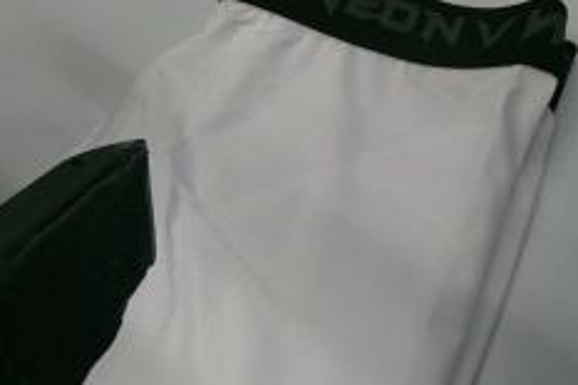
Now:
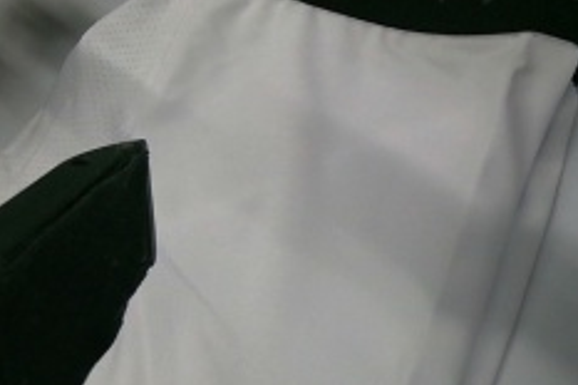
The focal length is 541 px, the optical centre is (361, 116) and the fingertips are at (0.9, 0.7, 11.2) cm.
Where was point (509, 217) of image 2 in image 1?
[504, 202]
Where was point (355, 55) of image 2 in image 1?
[385, 82]
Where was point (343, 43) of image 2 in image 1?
[375, 72]
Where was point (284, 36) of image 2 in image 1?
[327, 65]
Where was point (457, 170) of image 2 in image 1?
[464, 165]
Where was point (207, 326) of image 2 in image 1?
[253, 293]
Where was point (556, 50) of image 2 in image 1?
[540, 80]
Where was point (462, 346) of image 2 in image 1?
[462, 316]
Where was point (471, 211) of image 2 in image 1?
[474, 198]
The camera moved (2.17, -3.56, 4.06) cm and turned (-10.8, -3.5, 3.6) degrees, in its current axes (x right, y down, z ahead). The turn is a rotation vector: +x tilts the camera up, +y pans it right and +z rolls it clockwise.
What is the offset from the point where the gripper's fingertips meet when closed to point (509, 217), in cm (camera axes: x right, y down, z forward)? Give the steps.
Match in image 1: (504, 202)
Lens distortion: small
With the camera's turn undone = (504, 202) rotated by (10.8, 3.5, -3.6) degrees = (540, 90)
Shift in y = 90 − 217 = -127 px
Pixels from centre = 90 − 116 = -26 px
Depth = (focal length × move down − pixels from centre × move ahead) ÷ shift = (541 × (-3.56) − (-26) × 4.06) ÷ (-127) = (-1925.96 − (-105.56)) ÷ (-127) = -1820.4 ÷ (-127) = 14.3 cm
Right of the camera = (x − centre x) × depth ÷ focal length = (509 − 361) × 14.3 ÷ 541 = 3.9 cm
Down from the camera = (y − centre y) × depth ÷ focal length = (217 − 116) × 14.3 ÷ 541 = 2.7 cm
From the fingertips = (right, down, depth) − fingertips = (3.9, 2.7, 14.3) − (0.9, 0.7, 11.2) = (3.0, 2.0, 3.1) cm
Is that point where the fingertips would close? no
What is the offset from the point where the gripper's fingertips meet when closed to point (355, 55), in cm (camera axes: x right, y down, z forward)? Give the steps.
Match in image 1: (385, 82)
Lens distortion: small
With the camera's turn undone = (385, 82) rotated by (10.8, 3.5, -3.6) degrees = (414, -26)
Shift in y = -26 − 55 = -81 px
Pixels from centre = -26 − 116 = -142 px
Depth = (focal length × move down − pixels from centre × move ahead) ÷ shift = (541 × (-3.56) − (-142) × 4.06) ÷ (-81) = (-1925.96 − (-576.52)) ÷ (-81) = -1349.44 ÷ (-81) = 16.7 cm
Right of the camera = (x − centre x) × depth ÷ focal length = (355 − 361) × 16.7 ÷ 541 = -0.2 cm
Down from the camera = (y − centre y) × depth ÷ focal length = (55 − 116) × 16.7 ÷ 541 = -1.9 cm
From the fingertips = (right, down, depth) − fingertips = (-0.2, -1.9, 16.7) − (0.9, 0.7, 11.2) = (-1.1, -2.6, 5.5) cm
Is that point where the fingertips would close? no
